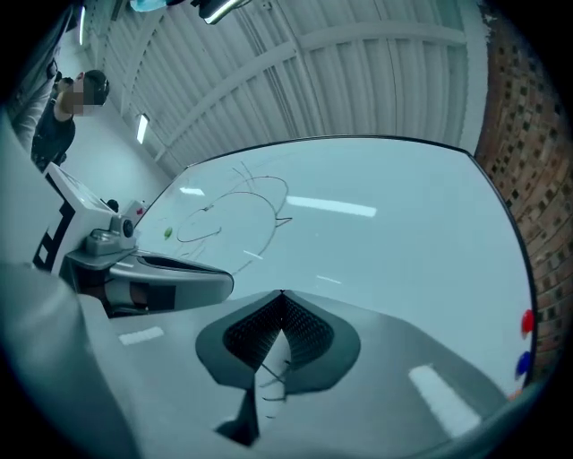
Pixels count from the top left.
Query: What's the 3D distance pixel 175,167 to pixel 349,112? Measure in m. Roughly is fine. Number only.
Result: 4.1
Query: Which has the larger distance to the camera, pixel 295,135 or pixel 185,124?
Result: pixel 185,124
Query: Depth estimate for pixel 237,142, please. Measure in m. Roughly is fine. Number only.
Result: 1.8
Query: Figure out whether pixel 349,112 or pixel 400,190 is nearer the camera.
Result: pixel 400,190
